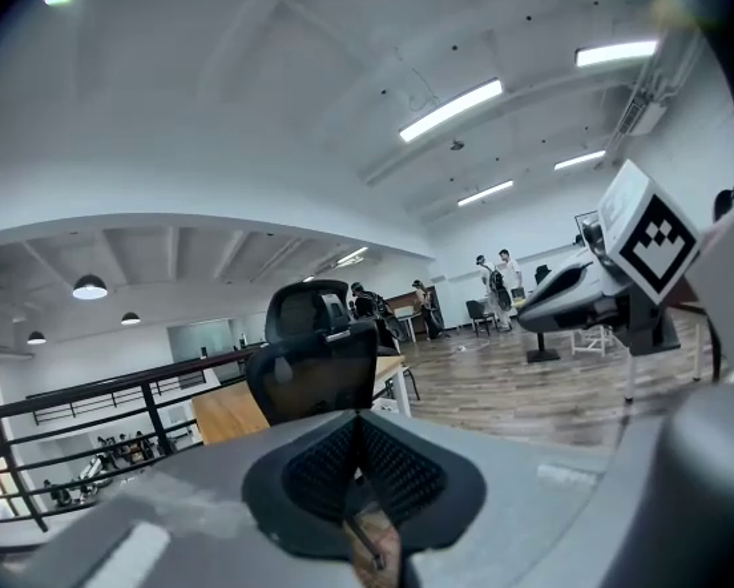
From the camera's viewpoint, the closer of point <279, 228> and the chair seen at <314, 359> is the chair seen at <314, 359>.
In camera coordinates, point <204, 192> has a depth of 4ft.
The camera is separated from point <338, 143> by 8ft.
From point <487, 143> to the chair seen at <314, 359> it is 14ft.
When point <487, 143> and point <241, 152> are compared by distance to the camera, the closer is point <241, 152>.
